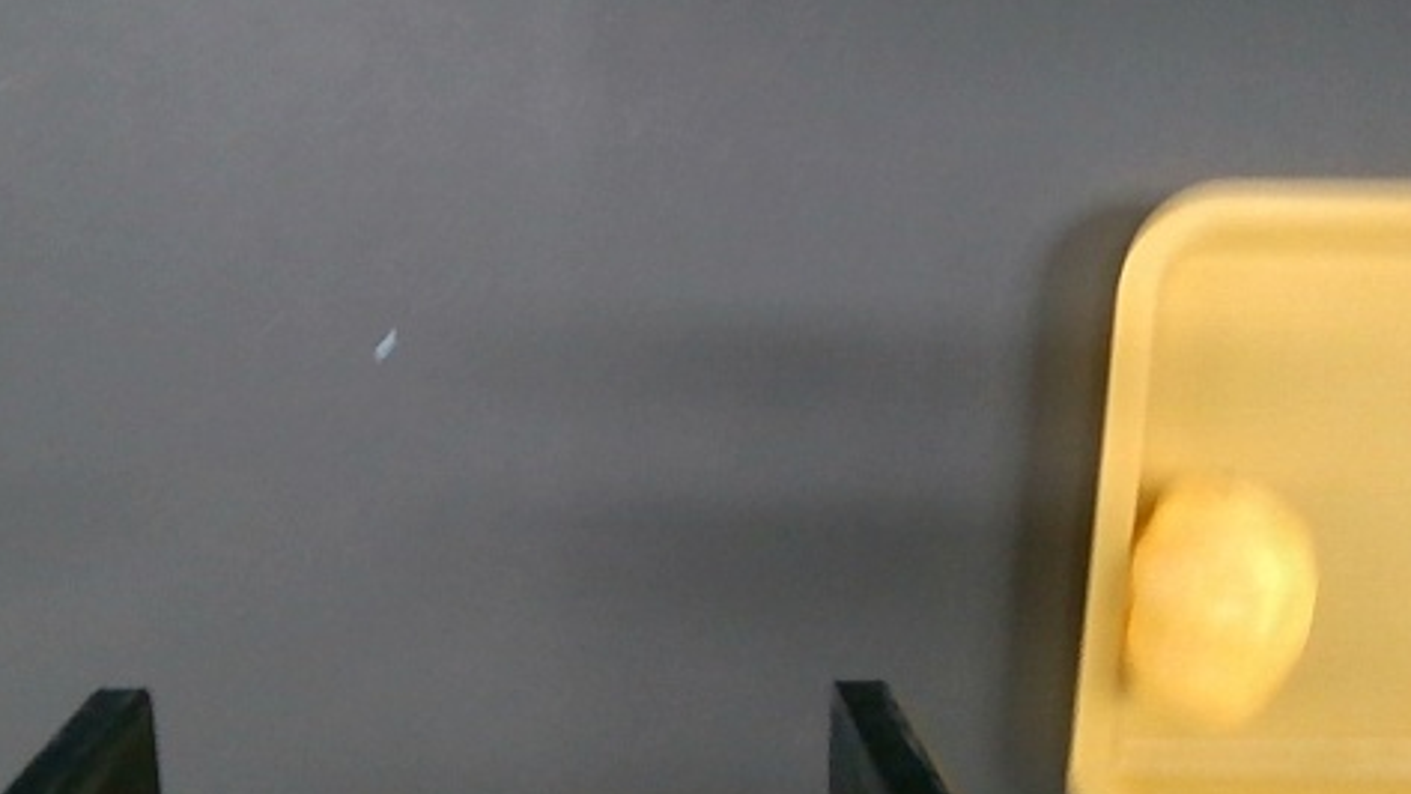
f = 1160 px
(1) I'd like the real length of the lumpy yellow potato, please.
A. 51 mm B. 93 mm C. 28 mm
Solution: B. 93 mm
